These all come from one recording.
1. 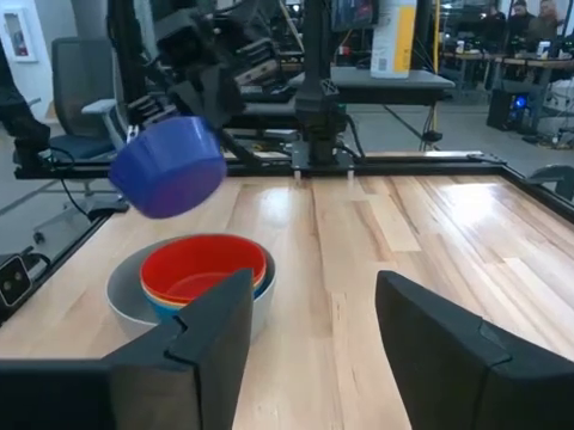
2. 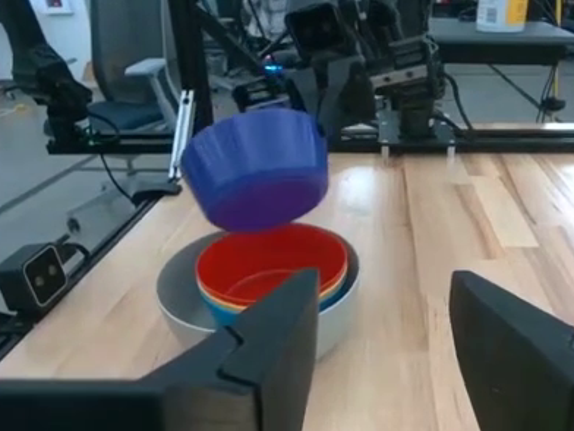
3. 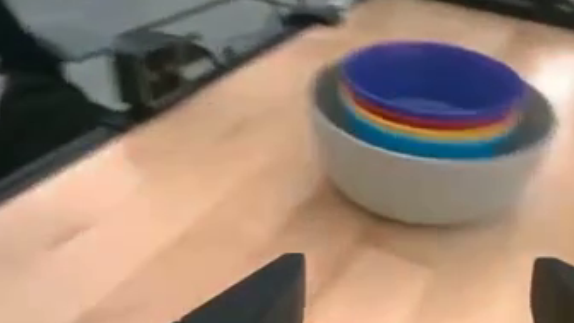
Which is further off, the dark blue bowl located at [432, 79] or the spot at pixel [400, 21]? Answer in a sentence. The spot at pixel [400, 21] is the farther one.
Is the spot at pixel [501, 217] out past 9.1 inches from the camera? yes
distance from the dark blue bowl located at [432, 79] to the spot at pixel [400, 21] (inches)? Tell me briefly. Estimated: 11.3 inches.
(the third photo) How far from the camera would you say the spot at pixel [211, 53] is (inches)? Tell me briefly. 20.0 inches or so.
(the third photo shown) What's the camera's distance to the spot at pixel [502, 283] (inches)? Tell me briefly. About 11.4 inches from the camera.
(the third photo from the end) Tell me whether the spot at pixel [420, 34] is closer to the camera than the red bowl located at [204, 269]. no
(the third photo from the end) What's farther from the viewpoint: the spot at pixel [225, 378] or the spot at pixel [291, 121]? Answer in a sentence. My answer is the spot at pixel [291, 121].
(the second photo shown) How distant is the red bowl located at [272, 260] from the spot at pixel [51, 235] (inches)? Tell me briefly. Just about 93.3 inches.
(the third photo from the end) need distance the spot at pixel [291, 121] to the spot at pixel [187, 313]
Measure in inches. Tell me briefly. Roughly 44.8 inches in a straight line.
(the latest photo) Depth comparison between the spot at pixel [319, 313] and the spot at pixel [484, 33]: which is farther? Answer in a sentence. The more distant is the spot at pixel [484, 33].
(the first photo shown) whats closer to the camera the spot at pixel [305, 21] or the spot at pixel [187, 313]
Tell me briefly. Going with the spot at pixel [187, 313].
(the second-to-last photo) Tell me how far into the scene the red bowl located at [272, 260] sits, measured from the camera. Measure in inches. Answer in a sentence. I'd estimate 16.5 inches.
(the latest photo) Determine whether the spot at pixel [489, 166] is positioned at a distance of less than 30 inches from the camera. yes
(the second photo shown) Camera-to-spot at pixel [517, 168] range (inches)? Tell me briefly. 26.8 inches or so.
